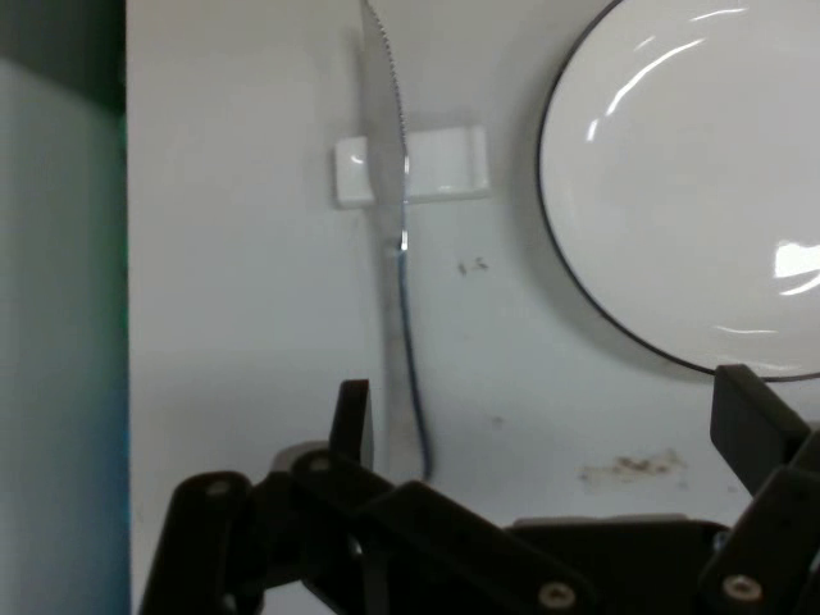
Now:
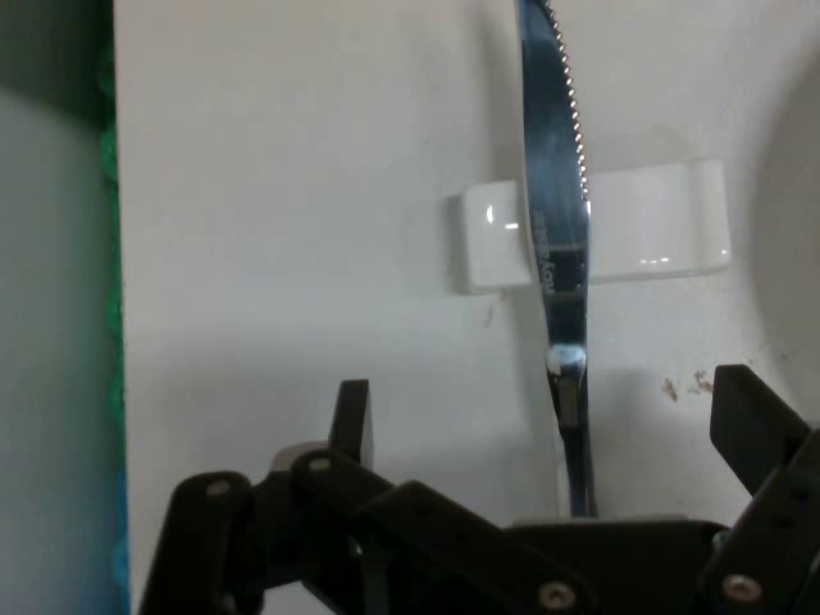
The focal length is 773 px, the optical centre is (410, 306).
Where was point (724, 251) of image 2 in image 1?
[485, 181]
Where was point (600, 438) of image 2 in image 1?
[417, 299]
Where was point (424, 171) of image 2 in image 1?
[317, 132]
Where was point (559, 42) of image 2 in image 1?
[390, 53]
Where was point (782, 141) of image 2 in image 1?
[531, 116]
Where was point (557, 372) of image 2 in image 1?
[392, 257]
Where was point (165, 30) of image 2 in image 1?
[155, 39]
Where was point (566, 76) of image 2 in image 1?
[394, 73]
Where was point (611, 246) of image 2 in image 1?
[420, 177]
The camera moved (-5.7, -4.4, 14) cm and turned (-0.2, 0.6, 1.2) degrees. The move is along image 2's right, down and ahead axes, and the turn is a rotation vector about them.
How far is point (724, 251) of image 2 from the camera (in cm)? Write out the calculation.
Same point in image 1: (485, 181)
Lens distortion: small
With the camera's turn undone = (485, 181) rotated by (0.2, -0.6, -1.2) degrees = (474, 177)
Shift in x = 474 − 724 = -250 px
Pixels from centre = 474 − 410 = 64 px
Depth = (focal length × move right − pixels from centre × move ahead) / shift = (773 × (-5.7) − 64 × 14) / (-250) = (-4406.1 − 896) / (-250) = -5302.1 / (-250) = 21.2 cm
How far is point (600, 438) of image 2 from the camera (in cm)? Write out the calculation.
Same point in image 1: (417, 299)
Lens distortion: small
With the camera's turn undone = (417, 299) rotated by (0.2, -0.6, -1.2) degrees = (409, 296)
Shift in x = 409 − 600 = -191 px
Pixels from centre = 409 − 410 = -1 px
Depth = (focal length × move right − pixels from centre × move ahead) / shift = (773 × (-5.7) − (-1) × 14) / (-191) = (-4406.1 − (-14)) / (-191) = -4392.1 / (-191) = 23.0 cm
